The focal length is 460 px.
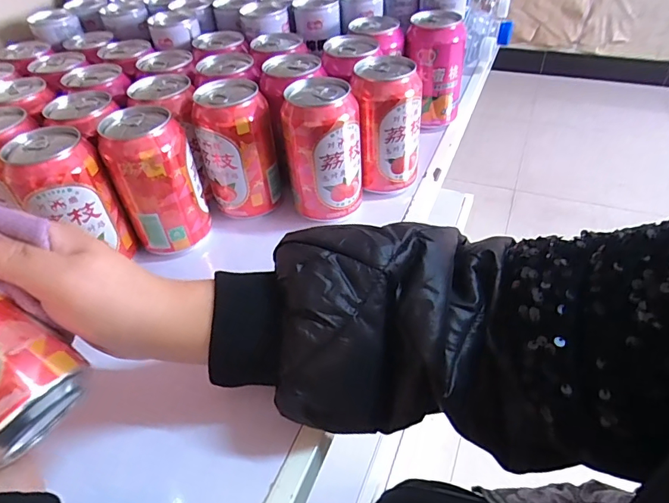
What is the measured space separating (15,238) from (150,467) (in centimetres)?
14.8

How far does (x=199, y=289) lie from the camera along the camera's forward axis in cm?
25.2

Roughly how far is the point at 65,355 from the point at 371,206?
0.301 metres

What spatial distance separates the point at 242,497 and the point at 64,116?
1.051ft

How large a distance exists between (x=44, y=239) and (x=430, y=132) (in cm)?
42.9

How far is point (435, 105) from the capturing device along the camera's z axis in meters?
0.520

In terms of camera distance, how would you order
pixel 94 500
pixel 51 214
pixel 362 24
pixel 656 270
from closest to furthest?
pixel 656 270, pixel 94 500, pixel 51 214, pixel 362 24

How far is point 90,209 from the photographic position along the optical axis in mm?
342

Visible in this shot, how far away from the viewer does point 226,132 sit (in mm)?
366

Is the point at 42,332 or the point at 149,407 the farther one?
the point at 149,407

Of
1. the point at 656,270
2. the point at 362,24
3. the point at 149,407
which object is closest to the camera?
the point at 656,270

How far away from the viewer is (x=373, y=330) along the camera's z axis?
0.767 feet

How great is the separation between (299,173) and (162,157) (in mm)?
109

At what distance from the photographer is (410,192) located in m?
0.449

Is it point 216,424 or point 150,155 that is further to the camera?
point 150,155

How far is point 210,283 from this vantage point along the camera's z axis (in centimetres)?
25.8

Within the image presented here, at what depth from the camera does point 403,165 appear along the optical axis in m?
0.424

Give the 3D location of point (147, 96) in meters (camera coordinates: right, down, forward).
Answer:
(-0.159, -0.131, 0.387)

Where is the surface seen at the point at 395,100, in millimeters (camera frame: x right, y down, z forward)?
(51, -127, 384)

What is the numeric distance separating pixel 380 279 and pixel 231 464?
138 millimetres

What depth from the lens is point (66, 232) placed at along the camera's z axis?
22.9 centimetres

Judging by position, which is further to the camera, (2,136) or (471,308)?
(2,136)

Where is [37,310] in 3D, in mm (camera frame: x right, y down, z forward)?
(-144, 29, 221)
